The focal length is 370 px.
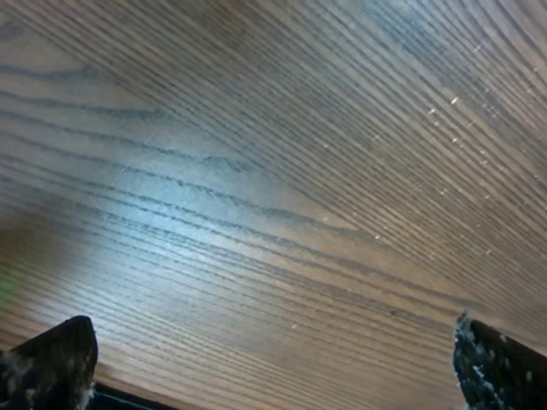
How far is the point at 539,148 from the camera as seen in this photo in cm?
18.1

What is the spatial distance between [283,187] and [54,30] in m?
0.12

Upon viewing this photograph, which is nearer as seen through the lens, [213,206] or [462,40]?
[462,40]

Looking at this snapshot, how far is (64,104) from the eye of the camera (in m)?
0.17

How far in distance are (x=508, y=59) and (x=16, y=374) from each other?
200 mm

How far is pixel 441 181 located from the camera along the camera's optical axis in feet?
0.62

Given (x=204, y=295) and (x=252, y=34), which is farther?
(x=204, y=295)

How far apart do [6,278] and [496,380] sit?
0.803 feet

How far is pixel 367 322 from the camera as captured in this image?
24.0 cm

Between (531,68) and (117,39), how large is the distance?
179 millimetres

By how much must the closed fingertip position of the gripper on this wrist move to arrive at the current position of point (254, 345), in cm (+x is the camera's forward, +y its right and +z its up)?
(15.4, -1.3, -6.1)

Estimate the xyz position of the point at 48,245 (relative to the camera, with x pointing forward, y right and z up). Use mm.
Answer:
(204, -124, -22)

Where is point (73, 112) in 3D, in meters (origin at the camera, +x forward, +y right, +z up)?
(0.167, -0.090, 0.042)

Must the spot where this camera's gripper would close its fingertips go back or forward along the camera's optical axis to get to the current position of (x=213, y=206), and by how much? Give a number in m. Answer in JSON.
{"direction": "forward", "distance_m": 0.098}

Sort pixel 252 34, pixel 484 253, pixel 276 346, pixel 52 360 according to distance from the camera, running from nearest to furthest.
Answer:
1. pixel 52 360
2. pixel 252 34
3. pixel 484 253
4. pixel 276 346

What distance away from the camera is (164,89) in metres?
0.16

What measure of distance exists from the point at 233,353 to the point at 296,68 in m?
0.19

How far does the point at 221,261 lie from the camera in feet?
0.70

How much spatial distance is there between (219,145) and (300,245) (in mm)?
72

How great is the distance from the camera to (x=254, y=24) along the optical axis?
151 mm

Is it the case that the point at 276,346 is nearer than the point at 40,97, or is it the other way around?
the point at 40,97

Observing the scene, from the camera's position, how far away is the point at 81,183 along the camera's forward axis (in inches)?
7.29

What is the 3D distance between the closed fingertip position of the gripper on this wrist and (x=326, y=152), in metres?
0.11

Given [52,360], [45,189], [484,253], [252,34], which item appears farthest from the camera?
[484,253]

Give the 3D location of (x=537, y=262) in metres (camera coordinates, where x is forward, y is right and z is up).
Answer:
(0.218, 0.159, -0.035)

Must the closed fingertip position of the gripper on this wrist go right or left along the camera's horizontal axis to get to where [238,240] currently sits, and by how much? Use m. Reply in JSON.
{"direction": "left", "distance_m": 0.019}

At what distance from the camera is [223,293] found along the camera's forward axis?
0.737 ft
